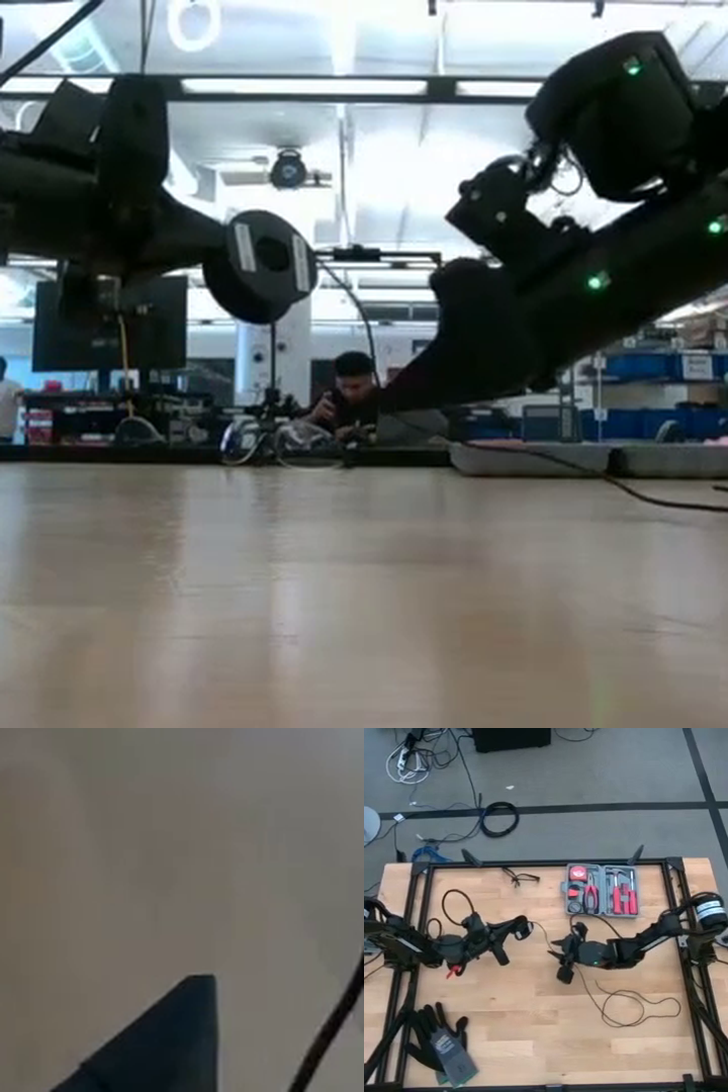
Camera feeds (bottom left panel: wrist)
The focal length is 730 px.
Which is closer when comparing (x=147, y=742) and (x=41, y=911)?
(x=41, y=911)

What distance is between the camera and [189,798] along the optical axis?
0.718ft

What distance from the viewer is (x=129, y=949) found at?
7.11 inches

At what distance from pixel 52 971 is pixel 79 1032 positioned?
1.8 cm

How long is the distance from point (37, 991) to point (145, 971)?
0.99 inches

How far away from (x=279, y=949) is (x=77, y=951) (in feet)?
0.162

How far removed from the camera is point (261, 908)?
0.190 metres

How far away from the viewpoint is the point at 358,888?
0.641 ft

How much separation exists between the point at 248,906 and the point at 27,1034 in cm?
6.4

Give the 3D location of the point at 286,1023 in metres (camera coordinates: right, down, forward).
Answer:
(0.024, 0.026, 0.167)

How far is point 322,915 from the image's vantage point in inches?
7.42

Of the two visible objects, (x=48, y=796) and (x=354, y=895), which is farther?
(x=48, y=796)

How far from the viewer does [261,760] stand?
0.233 m

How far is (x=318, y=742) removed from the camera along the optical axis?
0.240 metres

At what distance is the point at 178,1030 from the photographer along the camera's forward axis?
8.5cm

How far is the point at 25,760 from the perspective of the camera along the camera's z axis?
0.753 feet

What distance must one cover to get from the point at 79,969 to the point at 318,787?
9.6cm

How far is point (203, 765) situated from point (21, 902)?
0.076 meters

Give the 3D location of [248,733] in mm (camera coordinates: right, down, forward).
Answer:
(22, -59, 242)

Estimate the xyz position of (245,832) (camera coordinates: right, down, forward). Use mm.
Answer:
(19, -22, 209)
